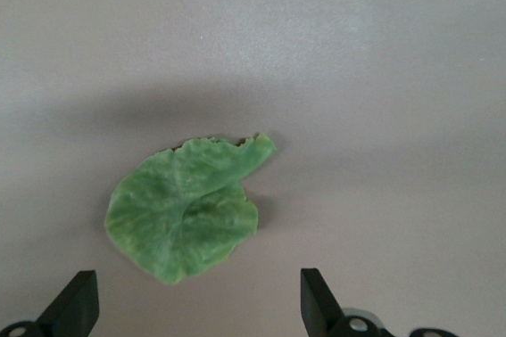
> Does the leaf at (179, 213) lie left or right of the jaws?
left
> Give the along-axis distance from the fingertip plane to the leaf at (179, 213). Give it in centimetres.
11.0
